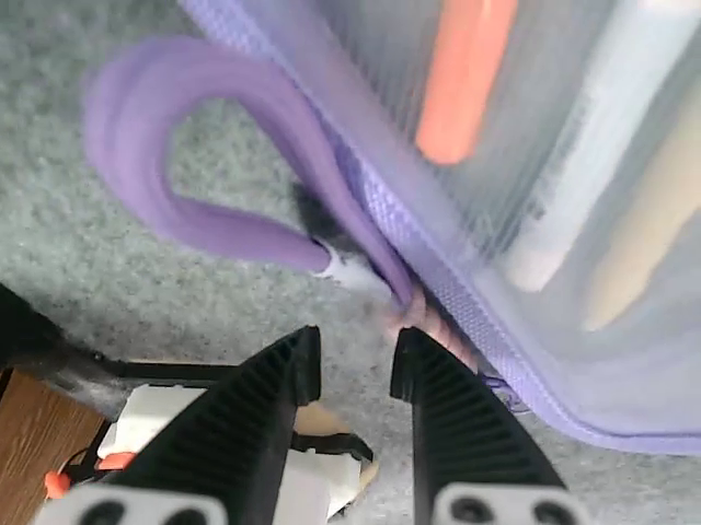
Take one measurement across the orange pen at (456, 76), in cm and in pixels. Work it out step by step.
Physical size ≈ 1.3 cm
Edge pixels: (429, 70), (492, 86)
Size in pixels = √((492 − 429)² + (86 − 70)²) = 65 px
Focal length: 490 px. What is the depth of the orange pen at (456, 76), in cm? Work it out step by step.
Distance from the camera = focal length × physical size ÷ size in pixels = 490 × 1.3 ÷ 65 = 9.8 cm
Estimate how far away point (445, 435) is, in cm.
9.0
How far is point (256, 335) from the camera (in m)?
0.162
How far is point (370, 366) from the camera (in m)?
0.163
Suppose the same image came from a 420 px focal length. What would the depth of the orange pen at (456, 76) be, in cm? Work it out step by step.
Distance from the camera = focal length × physical size ÷ size in pixels = 420 × 1.3 ÷ 65 = 8.4 cm
